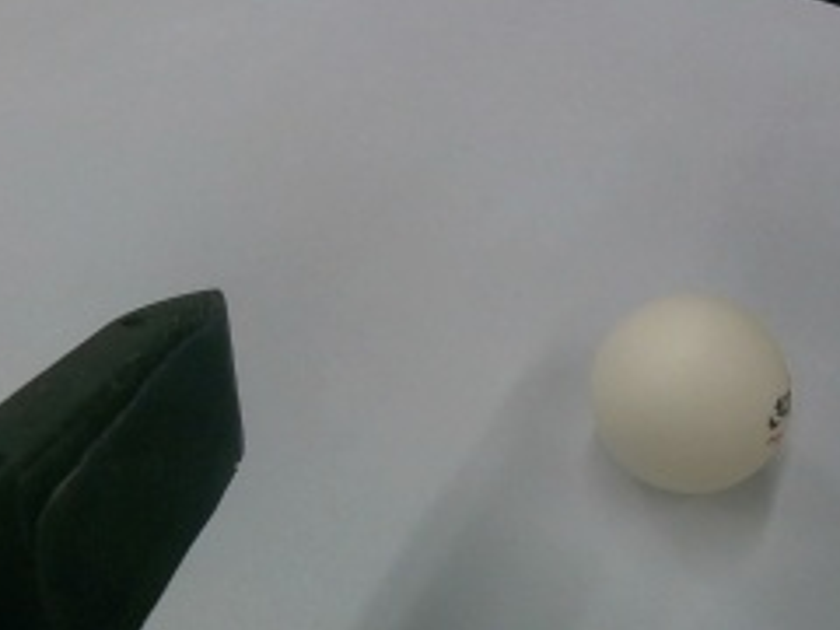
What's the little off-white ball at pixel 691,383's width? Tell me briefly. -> I'd say 0.037 m.
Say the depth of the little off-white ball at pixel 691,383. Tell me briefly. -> 0.141 m.
